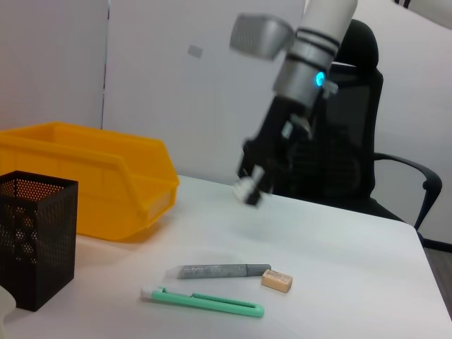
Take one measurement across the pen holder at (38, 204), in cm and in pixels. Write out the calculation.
Physical size ≈ 13.2 cm
Opposite edges: (38, 175), (38, 308)
Size in the image = 308 − 175 = 133 px
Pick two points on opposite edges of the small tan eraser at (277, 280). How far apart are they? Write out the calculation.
Physical size ≈ 3.4 cm
Opposite edges: (262, 276), (291, 285)
Size in the image = √((291 − 262)² + (285 − 276)²) = 30 px
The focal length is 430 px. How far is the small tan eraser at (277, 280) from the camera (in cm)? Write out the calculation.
Depth = focal length × physical size / size in the image = 430 × 3.4 / 30 = 48.7 cm
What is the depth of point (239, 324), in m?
0.422
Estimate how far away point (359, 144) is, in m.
1.855
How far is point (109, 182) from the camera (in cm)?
53.1
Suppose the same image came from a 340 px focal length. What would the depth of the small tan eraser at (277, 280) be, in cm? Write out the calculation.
Depth = focal length × physical size / size in the image = 340 × 3.4 / 30 = 38.5 cm
